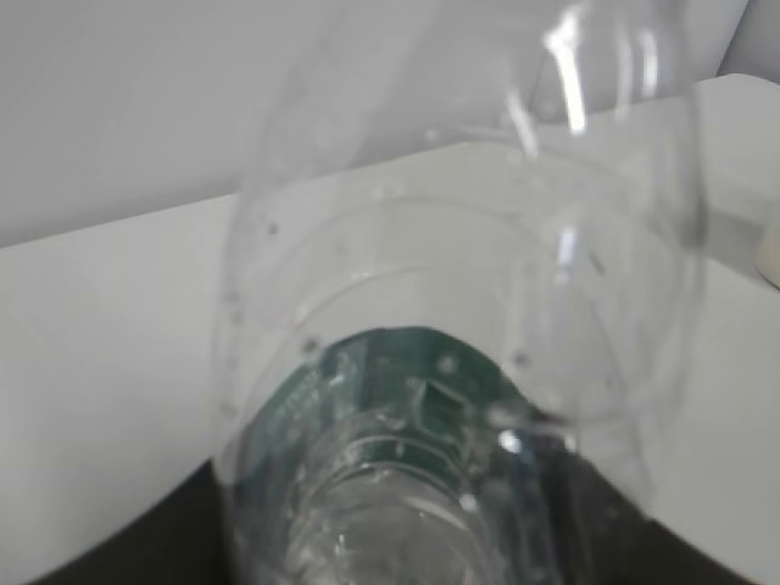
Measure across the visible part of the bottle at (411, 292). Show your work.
Physical size ≈ 22.9 cm
Edge pixels: (223, 292), (698, 292)
Size in pixels = 698 − 223 = 475 px
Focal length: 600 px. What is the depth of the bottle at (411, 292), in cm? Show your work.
Distance from the camera = focal length × physical size / size in pixels = 600 × 22.9 / 475 = 28.9 cm
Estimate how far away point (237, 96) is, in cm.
29.6
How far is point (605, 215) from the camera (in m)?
0.364
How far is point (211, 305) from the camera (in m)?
0.236
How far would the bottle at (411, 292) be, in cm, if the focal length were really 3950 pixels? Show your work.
Distance from the camera = focal length × physical size / size in pixels = 3950 × 22.9 / 475 = 190.4 cm
